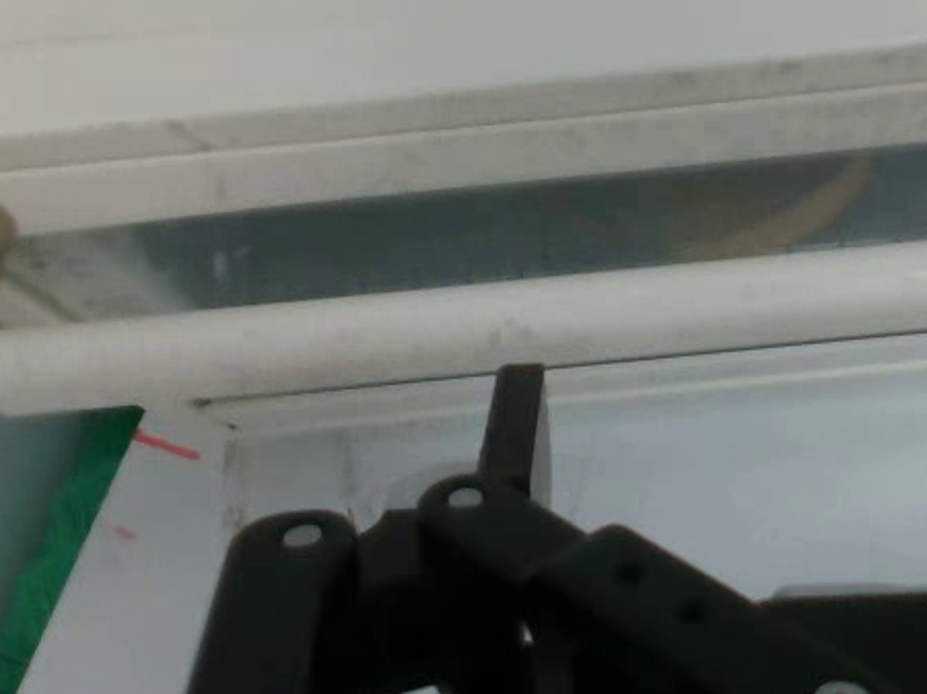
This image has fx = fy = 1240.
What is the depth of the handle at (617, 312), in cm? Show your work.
Physical span ≈ 2.1 cm
Endpoints: (613, 272), (622, 359)
Apparent span = √((622 − 613)² + (359 − 272)²) = 87 px
Depth = focal length × physical span ÷ apparent span = 1240 × 2.1 ÷ 87 = 29.9 cm
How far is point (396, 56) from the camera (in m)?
0.29
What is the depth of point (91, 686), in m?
0.55
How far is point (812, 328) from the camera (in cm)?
30.5
